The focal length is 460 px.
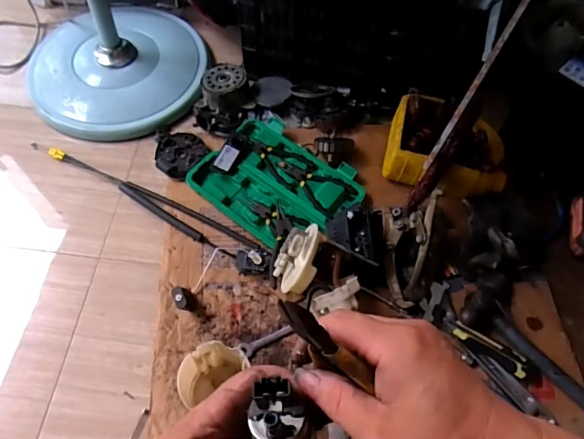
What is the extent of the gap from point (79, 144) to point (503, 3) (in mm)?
855

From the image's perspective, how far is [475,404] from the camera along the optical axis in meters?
0.22

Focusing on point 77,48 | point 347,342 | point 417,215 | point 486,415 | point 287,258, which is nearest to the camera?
point 486,415

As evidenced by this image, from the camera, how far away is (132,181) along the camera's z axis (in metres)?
0.92

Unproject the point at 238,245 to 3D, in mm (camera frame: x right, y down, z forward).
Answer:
(-100, 47, 845)

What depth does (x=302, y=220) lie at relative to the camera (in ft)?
2.84

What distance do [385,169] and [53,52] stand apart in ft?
2.77

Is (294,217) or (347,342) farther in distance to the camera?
(294,217)

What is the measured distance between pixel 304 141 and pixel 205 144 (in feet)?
0.68

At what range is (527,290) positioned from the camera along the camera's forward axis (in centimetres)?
82.1

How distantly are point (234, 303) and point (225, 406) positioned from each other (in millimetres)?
526

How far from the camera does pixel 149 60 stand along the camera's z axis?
1.06 meters

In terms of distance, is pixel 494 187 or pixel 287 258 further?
pixel 494 187

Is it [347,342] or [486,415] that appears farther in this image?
[347,342]

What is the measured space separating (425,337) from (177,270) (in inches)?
25.21

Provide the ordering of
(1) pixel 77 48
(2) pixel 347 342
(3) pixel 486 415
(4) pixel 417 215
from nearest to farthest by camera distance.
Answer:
(3) pixel 486 415
(2) pixel 347 342
(4) pixel 417 215
(1) pixel 77 48

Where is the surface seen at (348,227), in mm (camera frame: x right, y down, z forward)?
(97, 13, 787)

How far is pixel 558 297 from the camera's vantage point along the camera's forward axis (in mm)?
839

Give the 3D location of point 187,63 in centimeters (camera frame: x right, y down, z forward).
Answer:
(-24.5, -36.6, 107.0)

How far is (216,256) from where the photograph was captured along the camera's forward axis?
82.7 centimetres

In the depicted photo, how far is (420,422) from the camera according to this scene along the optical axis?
0.22 m

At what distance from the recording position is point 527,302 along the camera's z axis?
0.81 metres

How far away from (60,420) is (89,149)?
1.784 feet
